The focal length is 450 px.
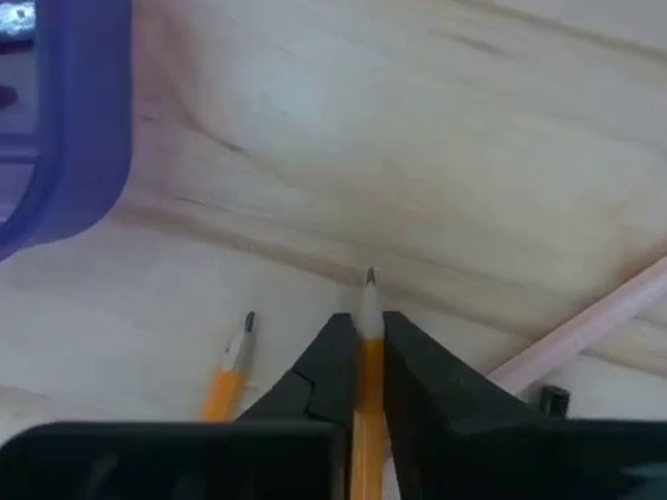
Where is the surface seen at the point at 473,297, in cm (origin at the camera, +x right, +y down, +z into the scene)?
(3.4, 1.2, 11.2)

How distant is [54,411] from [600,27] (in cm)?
16.5

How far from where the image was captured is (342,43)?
107mm

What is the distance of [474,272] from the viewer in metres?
0.112

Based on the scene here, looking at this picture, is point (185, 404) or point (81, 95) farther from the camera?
point (185, 404)

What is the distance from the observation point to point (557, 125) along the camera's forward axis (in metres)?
0.108

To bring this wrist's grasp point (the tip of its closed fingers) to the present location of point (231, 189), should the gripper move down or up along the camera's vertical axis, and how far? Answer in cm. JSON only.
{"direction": "up", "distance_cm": 3.4}

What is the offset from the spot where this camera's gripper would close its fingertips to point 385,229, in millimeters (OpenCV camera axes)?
(6, -24, 1)

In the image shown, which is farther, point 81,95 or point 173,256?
point 173,256

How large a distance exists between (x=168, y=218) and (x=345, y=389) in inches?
2.63

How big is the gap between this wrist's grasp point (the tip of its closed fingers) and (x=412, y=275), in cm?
1.8

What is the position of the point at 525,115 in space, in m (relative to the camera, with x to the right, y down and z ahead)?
(0.046, -0.032, 0.108)

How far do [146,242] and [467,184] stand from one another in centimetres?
8.0

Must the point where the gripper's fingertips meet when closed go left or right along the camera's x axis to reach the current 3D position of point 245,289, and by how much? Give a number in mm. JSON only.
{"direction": "left", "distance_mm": 29}

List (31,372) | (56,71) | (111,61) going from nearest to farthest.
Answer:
1. (56,71)
2. (111,61)
3. (31,372)

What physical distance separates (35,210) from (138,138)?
39 mm

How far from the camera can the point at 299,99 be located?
108 mm

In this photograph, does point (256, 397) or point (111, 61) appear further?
point (256, 397)

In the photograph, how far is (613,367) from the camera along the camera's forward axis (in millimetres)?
114

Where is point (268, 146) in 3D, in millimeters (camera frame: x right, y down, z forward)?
(-16, -25, 109)

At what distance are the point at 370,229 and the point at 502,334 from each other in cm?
4.2

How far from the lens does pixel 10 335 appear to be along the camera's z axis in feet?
0.370

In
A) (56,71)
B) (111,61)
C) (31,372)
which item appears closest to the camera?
(56,71)

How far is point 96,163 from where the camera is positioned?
0.090 meters

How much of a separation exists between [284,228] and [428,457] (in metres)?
0.064

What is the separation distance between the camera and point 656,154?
0.109 m

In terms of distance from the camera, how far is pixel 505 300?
112mm
